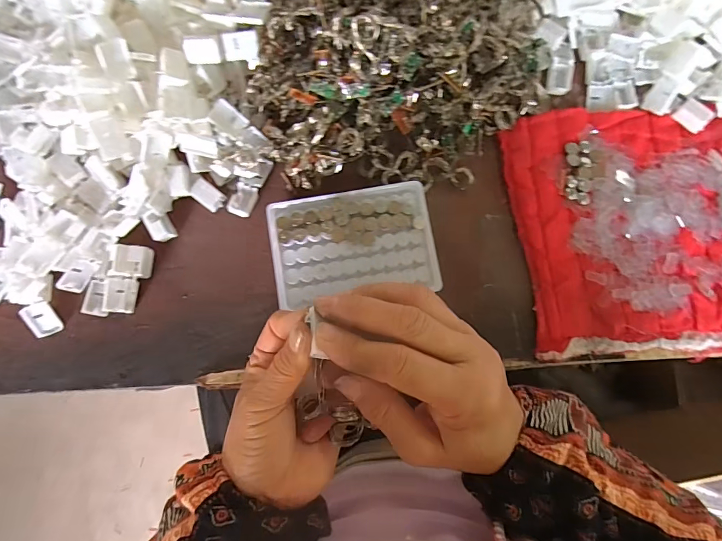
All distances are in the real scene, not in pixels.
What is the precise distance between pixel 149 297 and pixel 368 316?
0.745 feet

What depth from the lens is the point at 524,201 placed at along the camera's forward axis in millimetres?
352

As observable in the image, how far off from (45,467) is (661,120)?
1402 millimetres

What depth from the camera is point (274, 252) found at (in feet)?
1.079

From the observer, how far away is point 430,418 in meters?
0.214

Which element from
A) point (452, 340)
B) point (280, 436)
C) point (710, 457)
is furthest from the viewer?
point (710, 457)

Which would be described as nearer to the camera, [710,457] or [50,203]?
[50,203]

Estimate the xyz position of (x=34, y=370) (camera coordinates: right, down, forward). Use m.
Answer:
(-0.268, 0.082, 0.331)

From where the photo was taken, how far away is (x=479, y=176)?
0.361 m

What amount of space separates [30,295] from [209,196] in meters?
0.158

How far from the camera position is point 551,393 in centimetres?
26.5

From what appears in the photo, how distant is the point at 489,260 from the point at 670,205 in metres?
0.163

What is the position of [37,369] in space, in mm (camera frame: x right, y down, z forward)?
(-266, 81, 332)

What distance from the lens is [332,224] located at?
329 millimetres

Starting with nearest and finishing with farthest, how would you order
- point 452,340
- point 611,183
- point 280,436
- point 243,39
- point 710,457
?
point 452,340 → point 280,436 → point 243,39 → point 611,183 → point 710,457

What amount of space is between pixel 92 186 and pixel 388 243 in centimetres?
24.6

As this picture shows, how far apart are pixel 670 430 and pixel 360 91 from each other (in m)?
0.815

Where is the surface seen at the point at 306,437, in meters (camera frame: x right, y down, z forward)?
(-0.033, 0.100, 0.242)

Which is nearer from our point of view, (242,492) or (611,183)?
(242,492)

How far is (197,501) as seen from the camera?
0.224 meters

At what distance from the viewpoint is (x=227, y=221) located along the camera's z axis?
1.158ft

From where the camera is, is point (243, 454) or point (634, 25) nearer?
point (243, 454)

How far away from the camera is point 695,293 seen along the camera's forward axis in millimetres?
337
